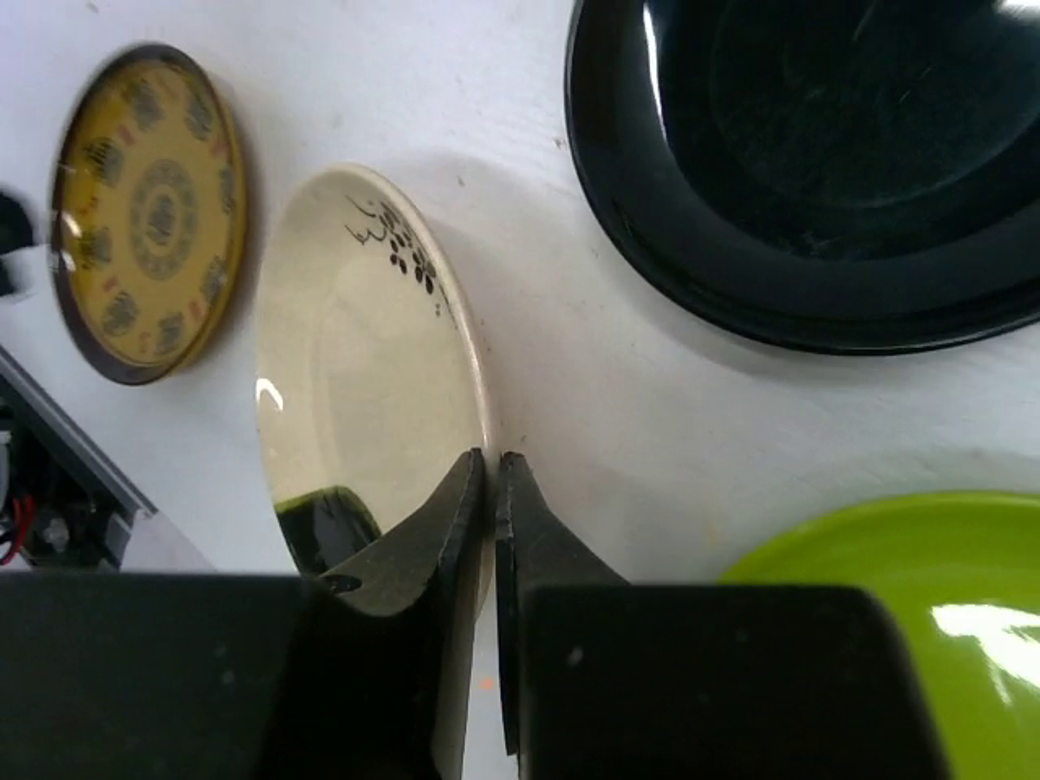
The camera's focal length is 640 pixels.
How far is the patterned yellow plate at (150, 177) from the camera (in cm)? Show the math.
True size ~ 15.0 cm
Edges: (147, 46), (147, 381)
Apparent size = 381 - 46 = 335 px
Distance from the camera = focal length * true size / apparent size = 640 * 15.0 / 335 = 28.7 cm
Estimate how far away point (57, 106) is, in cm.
35.4
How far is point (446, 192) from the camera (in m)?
0.22
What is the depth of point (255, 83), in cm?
26.8
